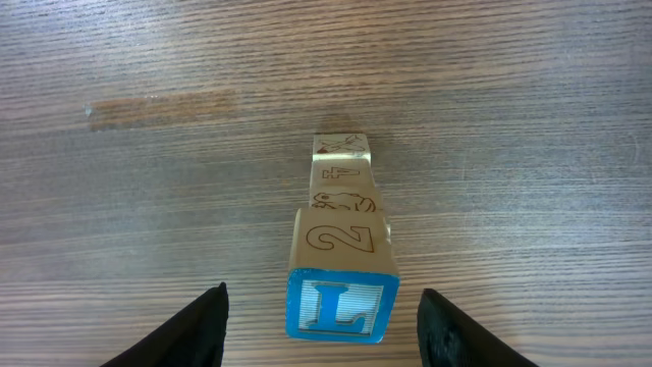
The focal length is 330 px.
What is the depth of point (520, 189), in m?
0.215
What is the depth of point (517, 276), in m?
0.253
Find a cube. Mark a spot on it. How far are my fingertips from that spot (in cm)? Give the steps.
Where the fingertips would meet: pixel (322, 304), depth ≈ 9.5 cm
Cube: pixel (342, 280), depth ≈ 9.1 cm
Ahead = object depth − fingertip depth = 9.1 − 9.5 = -0.4 cm
Right of the fingertips ≈ 0.6 cm
Down from the fingertips ≈ -0.8 cm
Straight-line distance = √(ahead² + right² + down²) = √((-0.4)² + 0.6² + (-0.8)²) = 1.1 cm
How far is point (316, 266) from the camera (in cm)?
9.1
